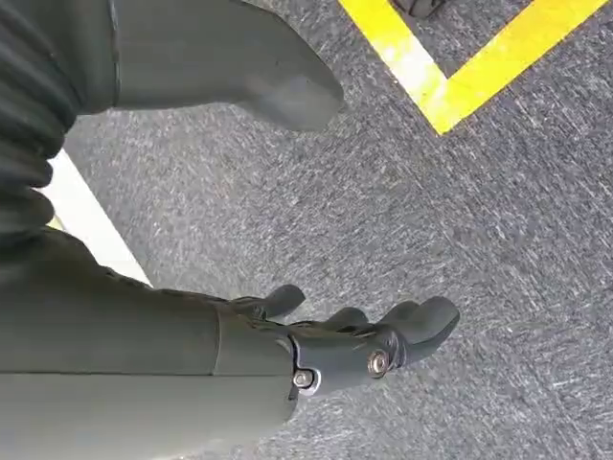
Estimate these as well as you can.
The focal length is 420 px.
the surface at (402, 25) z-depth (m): 0.581
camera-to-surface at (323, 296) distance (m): 0.847
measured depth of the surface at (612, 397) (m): 0.564
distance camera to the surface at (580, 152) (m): 0.492
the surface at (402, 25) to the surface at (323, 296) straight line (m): 0.515
